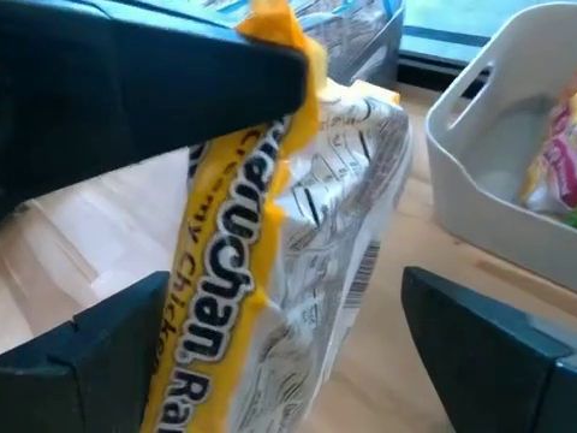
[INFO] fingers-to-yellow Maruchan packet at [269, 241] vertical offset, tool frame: Up 0.9 inches.
